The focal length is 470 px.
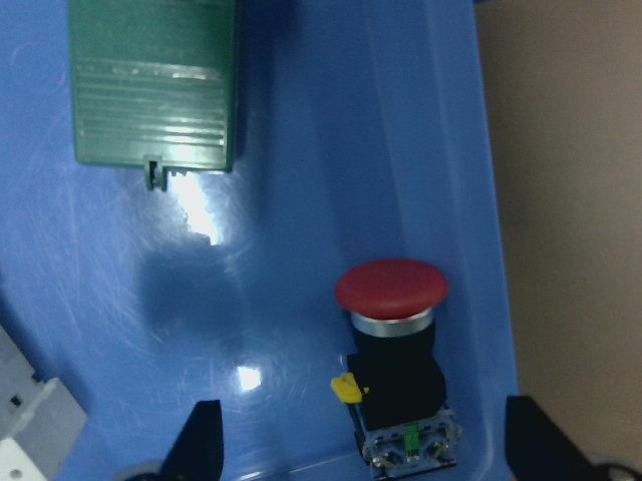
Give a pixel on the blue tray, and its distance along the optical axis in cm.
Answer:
[300,301], 17.8 cm

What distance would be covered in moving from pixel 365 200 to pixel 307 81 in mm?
47

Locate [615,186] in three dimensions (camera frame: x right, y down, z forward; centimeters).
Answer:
(11.9, -2.3, 18.9)

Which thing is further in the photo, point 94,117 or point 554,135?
point 554,135

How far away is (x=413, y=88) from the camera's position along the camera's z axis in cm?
15.1

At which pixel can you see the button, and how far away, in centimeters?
(391, 291), 15.5 centimeters

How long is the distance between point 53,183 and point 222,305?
0.070 m

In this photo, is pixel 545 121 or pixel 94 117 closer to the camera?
pixel 94 117

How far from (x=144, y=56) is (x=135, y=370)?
112 mm

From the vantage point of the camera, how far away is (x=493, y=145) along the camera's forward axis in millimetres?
177

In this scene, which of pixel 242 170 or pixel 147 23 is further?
pixel 242 170

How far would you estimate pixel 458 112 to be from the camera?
0.470 feet

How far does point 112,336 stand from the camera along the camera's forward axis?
170 mm

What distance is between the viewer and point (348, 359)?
7.24 inches

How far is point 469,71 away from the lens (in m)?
0.139

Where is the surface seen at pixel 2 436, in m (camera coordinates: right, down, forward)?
(-0.097, 0.059, 0.140)

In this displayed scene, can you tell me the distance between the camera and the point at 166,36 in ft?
0.404

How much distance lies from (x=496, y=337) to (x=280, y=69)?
0.119 m

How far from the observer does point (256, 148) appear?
0.532ft
